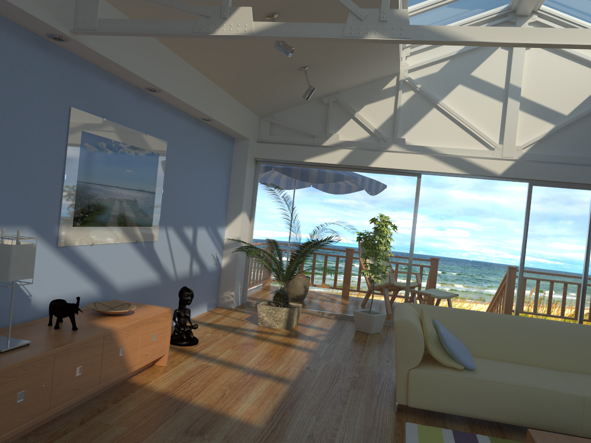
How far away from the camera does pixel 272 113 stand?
22.6 ft

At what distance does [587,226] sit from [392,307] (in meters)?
2.52

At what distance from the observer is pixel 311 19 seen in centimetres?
441

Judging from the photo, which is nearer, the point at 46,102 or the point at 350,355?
the point at 46,102

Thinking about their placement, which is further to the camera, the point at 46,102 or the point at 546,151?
the point at 546,151

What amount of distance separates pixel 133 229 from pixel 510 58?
4.95 m

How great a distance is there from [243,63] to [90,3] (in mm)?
2072

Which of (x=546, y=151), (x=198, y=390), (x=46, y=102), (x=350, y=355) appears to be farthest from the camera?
(x=546, y=151)

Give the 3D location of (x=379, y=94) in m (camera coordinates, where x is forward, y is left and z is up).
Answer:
(6.64, -1.09, 1.65)

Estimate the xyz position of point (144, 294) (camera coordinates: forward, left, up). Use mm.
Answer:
(4677, 1379, -667)

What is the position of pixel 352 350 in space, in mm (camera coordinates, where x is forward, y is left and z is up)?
(5095, -566, -1284)

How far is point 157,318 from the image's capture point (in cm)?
379

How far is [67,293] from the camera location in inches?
141

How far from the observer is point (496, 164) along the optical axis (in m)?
6.24

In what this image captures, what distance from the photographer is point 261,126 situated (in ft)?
22.7

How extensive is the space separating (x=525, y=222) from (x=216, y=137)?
12.7 feet

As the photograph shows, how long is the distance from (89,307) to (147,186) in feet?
4.40

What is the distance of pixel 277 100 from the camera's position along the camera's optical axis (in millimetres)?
6374

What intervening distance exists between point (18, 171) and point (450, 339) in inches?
117

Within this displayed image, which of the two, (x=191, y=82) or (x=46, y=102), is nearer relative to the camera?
(x=46, y=102)

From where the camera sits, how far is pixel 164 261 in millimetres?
5000

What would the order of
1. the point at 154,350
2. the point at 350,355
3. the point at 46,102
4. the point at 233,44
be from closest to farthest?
the point at 46,102
the point at 154,350
the point at 233,44
the point at 350,355

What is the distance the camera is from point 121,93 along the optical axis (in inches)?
157
